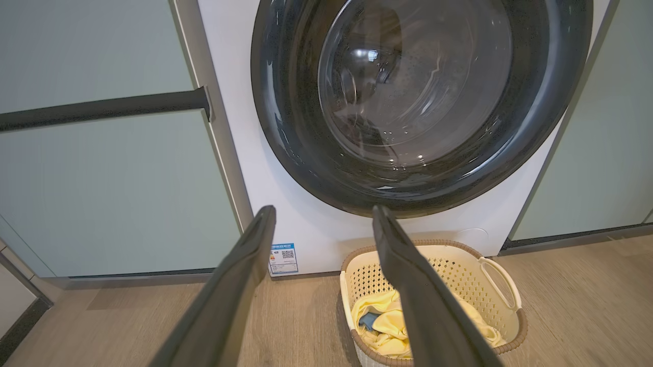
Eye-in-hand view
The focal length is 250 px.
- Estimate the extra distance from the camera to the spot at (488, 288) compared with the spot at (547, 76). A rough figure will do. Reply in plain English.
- 12 cm farther.
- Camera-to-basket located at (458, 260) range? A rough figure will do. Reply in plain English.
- Approximately 53 cm.
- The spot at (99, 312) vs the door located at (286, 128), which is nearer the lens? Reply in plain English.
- Should be the door located at (286, 128).
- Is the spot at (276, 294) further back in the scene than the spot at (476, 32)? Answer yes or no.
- Yes.
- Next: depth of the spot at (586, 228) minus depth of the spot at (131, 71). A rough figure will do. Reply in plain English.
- It's 26 cm farther away.
